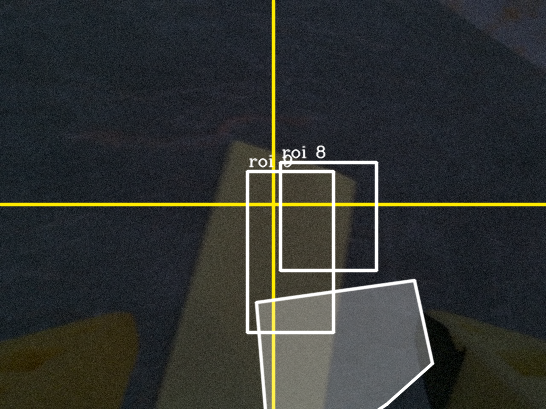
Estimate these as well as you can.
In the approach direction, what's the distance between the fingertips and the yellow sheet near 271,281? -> 110 mm
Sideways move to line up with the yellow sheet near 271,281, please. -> left by 1 mm
